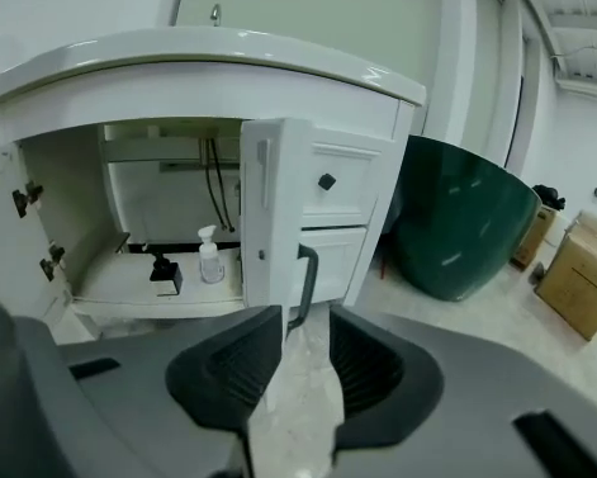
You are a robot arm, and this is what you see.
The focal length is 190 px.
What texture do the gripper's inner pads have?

The black pads have a ridged, grid-like texture.

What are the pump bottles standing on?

A white cabinet shelf

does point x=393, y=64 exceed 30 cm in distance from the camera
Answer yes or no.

Yes.

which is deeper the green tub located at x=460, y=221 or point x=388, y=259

It's point x=388, y=259.

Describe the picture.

A black gripper is in front of an open white sink cabinet with pump bottles inside, beside a big dark green rounded object and some cardboard boxes.

